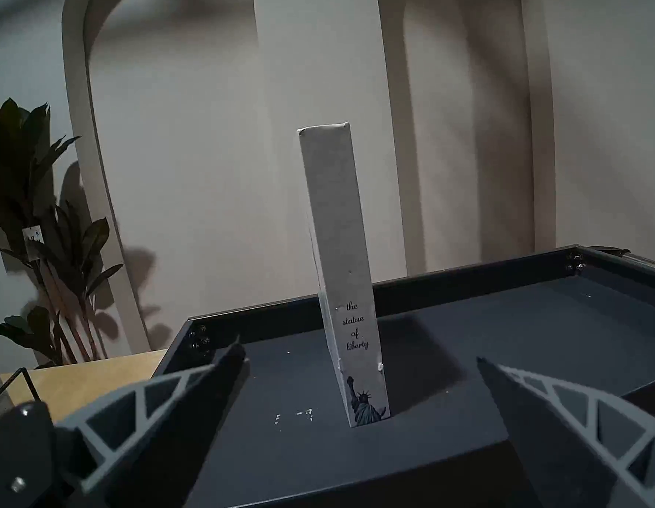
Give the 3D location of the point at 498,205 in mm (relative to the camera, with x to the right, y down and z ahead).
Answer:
(883, -259, 1784)

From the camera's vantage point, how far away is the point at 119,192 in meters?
1.63

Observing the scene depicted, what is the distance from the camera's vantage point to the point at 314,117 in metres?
1.45

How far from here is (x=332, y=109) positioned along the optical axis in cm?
145.1

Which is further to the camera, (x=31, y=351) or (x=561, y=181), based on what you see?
(x=31, y=351)

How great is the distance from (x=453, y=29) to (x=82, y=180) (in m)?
1.78

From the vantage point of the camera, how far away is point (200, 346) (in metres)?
0.51

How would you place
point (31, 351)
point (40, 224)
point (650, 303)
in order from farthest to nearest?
1. point (31, 351)
2. point (40, 224)
3. point (650, 303)

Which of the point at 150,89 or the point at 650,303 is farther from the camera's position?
the point at 150,89

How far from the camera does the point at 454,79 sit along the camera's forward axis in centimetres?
164.1

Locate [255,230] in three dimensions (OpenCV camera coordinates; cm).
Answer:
(-34.4, -10.8, 171.6)

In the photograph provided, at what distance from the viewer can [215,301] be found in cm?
177.4

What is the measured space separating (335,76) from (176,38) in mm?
735

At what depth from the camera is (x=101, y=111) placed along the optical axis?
5.083ft

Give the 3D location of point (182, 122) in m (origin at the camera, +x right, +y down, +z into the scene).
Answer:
(-0.647, -0.578, 1.590)

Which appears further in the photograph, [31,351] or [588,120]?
[31,351]

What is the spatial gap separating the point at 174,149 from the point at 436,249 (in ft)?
4.36

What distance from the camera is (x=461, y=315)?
0.51 metres

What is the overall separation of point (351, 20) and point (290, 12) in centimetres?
24.2

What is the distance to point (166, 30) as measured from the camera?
149.9 centimetres

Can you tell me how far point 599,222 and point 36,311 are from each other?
2.49 m

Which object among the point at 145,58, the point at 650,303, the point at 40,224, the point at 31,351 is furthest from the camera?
the point at 31,351

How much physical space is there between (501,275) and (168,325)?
1.66m
